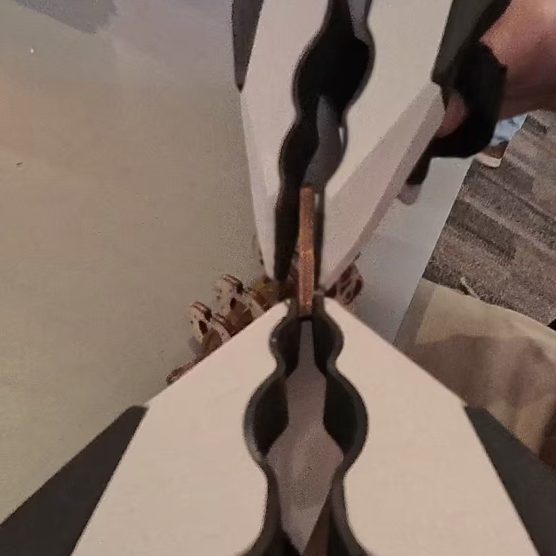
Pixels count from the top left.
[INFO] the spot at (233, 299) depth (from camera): 23.7 cm
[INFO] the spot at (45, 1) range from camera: 38.8 cm
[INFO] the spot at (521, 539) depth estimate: 6.5 cm
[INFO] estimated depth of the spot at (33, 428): 19.0 cm
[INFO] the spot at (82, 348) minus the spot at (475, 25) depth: 6.0 cm
